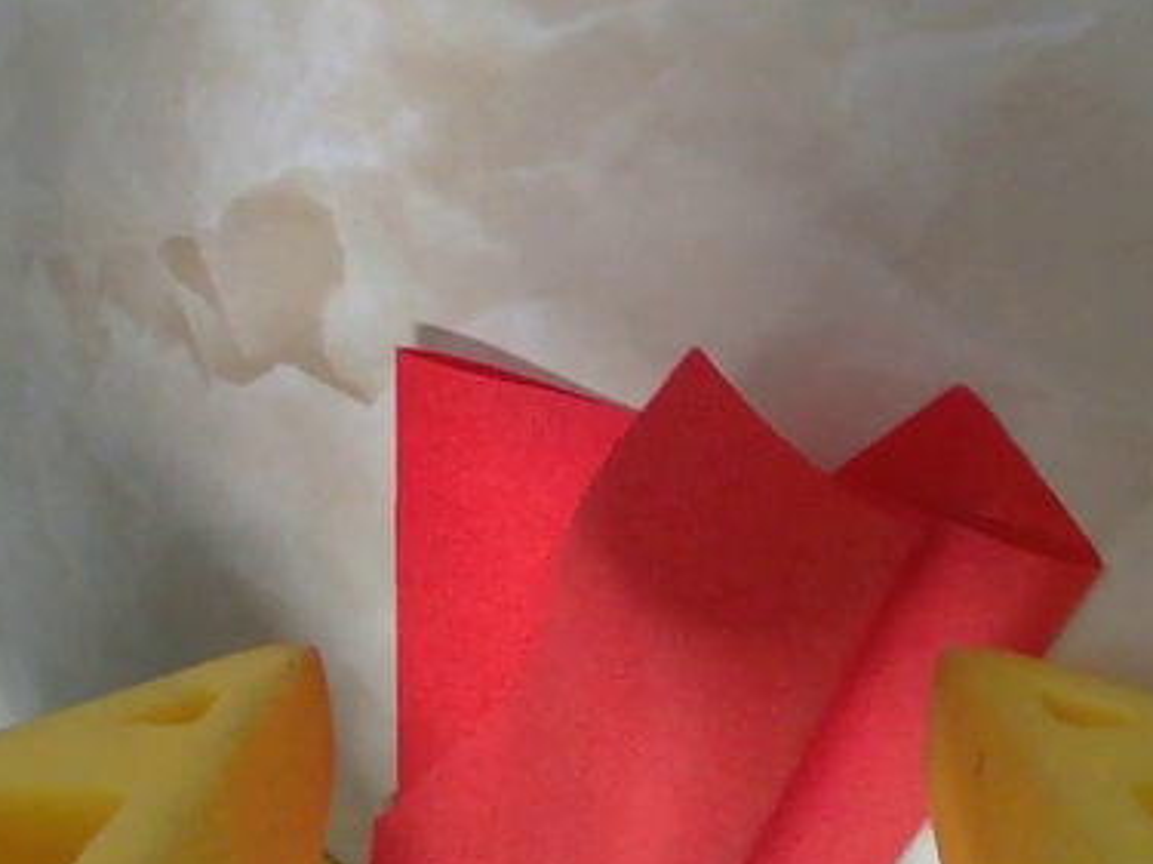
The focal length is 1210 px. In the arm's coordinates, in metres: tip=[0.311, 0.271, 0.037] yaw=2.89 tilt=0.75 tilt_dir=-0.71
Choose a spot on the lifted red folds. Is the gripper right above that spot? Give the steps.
Lifted red folds: pixel (687, 671)
Where the gripper would land: (771, 622)
Error right in the image ≈ -0.008 m
Error up in the image ≈ -0.007 m
Image right, in the arm's axes = (cos(yaw), sin(yaw)) = (cos(2.89), sin(2.89)) = (-0.969, 0.249)
Image up, in the arm's axes = (-sin(yaw), cos(yaw)) = (-0.249, -0.969)
Move = error right × image right + error up × image up = -0.008 × (-0.969, 0.249) + (-0.007) × (-0.249, -0.969) = (0.009, 0.005) m
Goal = tip + move = (0.311, 0.271) + (0.009, 0.005) = (0.320, 0.276) m
Length of the move = √(0.009² + 0.005²) = 0.010 m
Lined up (within 0.02 m)? 0.010 < 0.02, so yes
